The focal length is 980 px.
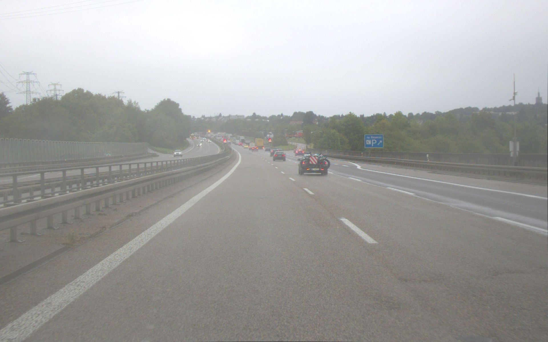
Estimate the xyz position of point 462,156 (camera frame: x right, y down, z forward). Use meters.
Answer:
(14.88, -0.89, 76.40)

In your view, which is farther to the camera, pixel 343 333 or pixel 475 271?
pixel 475 271

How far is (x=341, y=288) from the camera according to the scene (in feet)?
35.7

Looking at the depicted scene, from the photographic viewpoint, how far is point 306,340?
7880mm

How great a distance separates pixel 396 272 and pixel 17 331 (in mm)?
5499

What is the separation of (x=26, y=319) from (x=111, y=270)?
142 inches

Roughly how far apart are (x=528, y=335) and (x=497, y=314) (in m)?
1.06

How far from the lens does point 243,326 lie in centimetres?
861

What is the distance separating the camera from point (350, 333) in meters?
8.34

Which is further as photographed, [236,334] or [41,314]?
[41,314]

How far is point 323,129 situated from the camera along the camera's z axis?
63.4 metres

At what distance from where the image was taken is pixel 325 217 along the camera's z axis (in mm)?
22536

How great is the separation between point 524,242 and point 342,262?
4.51m

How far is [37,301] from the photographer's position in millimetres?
10039

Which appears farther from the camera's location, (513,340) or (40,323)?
(40,323)

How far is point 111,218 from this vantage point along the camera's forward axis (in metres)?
20.8

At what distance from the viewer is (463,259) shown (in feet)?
46.7

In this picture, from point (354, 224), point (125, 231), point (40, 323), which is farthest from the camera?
point (354, 224)

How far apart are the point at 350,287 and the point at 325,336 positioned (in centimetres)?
283

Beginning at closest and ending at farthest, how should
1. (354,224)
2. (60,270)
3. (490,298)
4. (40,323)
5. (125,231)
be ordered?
(40,323) → (490,298) → (60,270) → (125,231) → (354,224)

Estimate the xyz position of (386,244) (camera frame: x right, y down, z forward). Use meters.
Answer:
(1.89, 1.28, 16.23)

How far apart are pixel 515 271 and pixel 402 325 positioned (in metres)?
4.49

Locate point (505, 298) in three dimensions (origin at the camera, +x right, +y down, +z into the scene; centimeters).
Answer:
(247, 138, 1035)
